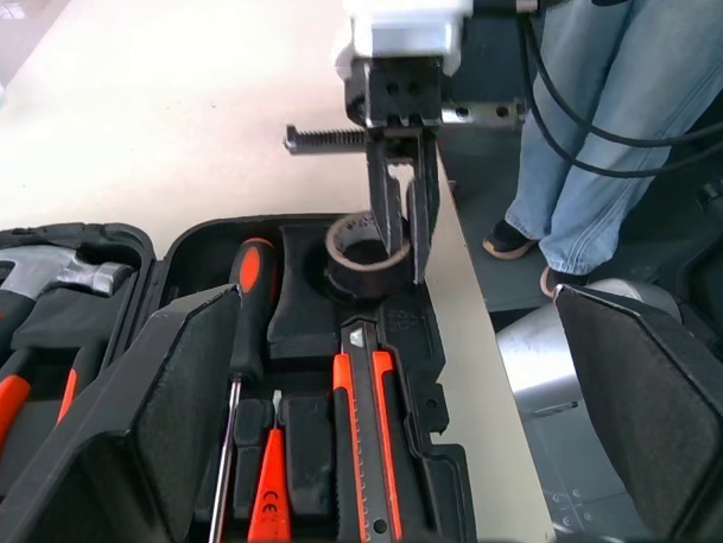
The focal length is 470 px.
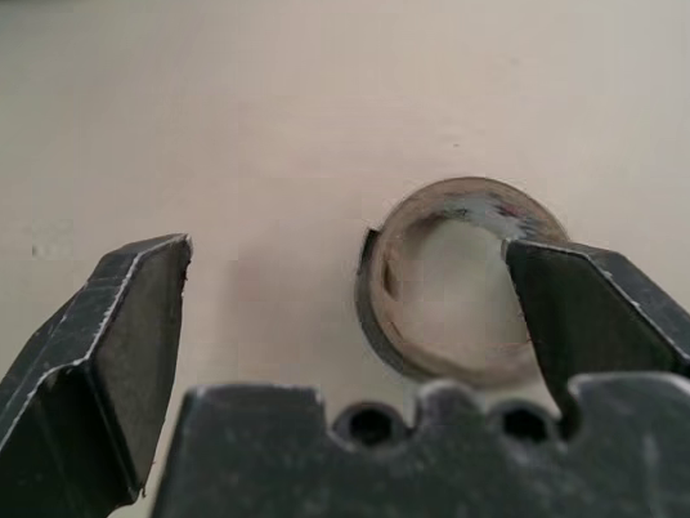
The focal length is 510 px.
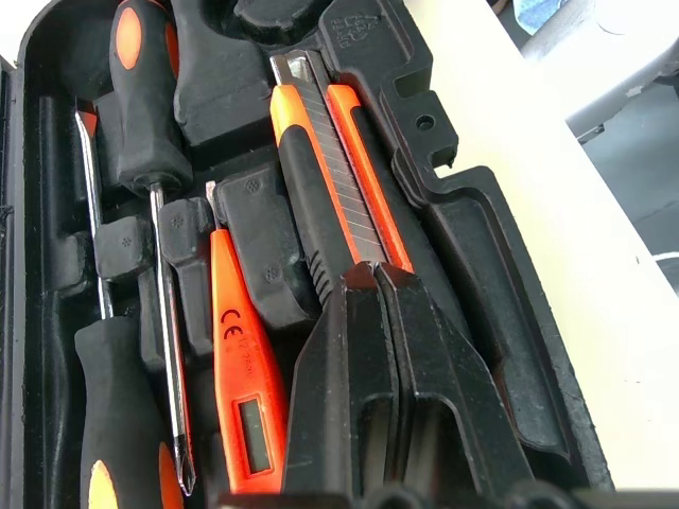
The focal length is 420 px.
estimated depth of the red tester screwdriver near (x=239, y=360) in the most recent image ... 11 centimeters
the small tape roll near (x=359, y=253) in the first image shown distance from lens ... 27 centimeters
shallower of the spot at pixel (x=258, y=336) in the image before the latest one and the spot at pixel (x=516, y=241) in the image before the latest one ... the spot at pixel (x=516, y=241) in the image before the latest one
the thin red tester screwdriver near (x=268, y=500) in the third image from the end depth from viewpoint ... 18 centimeters
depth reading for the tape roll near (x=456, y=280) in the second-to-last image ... 13 centimeters
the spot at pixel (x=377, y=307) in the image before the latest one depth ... 11 centimeters
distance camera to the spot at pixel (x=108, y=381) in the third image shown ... 11 centimeters
